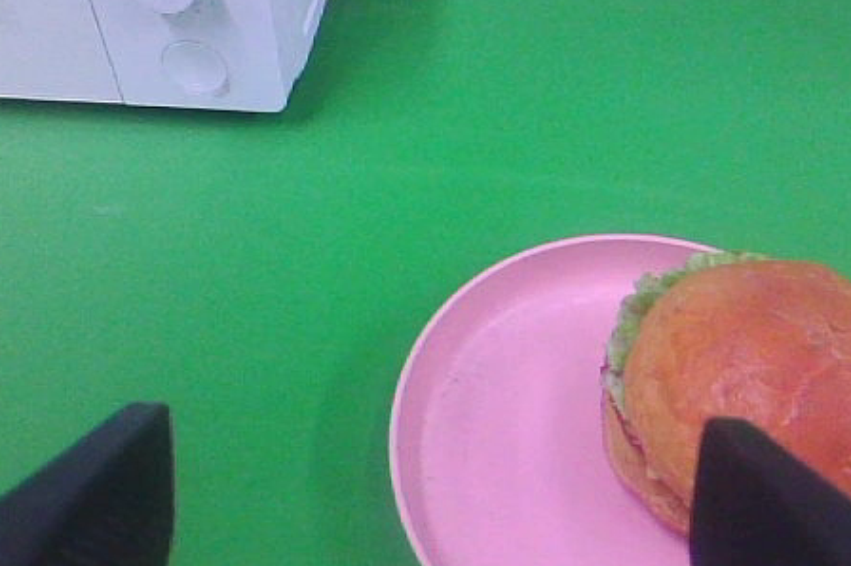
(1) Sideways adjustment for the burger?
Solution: 10.8 cm to the right
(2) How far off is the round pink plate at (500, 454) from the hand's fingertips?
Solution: approx. 27.9 cm
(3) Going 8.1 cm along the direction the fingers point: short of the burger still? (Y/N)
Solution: Y
